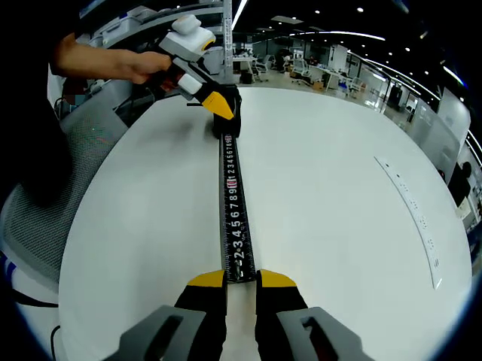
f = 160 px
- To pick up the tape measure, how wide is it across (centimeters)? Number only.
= 2.4
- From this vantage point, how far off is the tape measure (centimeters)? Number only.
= 11.6
